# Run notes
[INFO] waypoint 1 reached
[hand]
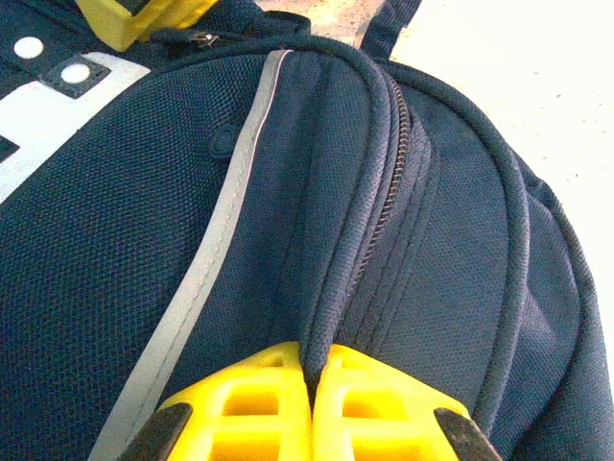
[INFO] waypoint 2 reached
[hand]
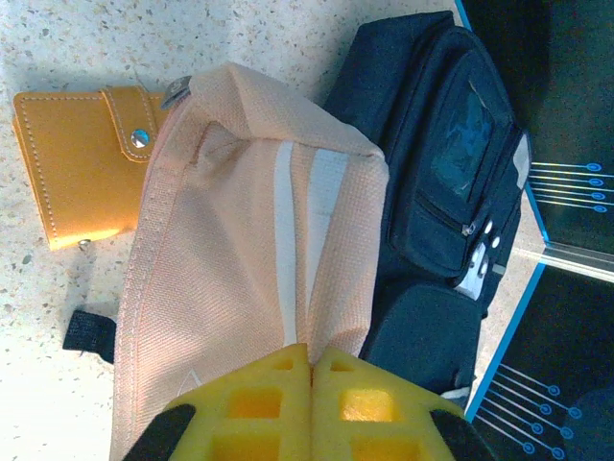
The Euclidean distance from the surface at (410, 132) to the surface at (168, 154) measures 18.6 cm.
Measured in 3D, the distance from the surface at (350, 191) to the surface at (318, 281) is 2.4 cm.
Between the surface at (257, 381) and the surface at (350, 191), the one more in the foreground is the surface at (257, 381).
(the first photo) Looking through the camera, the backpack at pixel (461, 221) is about 11.2 cm away.
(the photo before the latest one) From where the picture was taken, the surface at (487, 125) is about 12.3 cm away.
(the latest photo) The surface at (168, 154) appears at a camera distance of 13.8 cm.
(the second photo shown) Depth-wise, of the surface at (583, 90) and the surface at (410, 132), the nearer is the surface at (410, 132).
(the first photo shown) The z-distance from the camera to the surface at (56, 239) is 11.9 cm.
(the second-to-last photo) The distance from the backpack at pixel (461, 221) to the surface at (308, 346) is 6.2 cm.
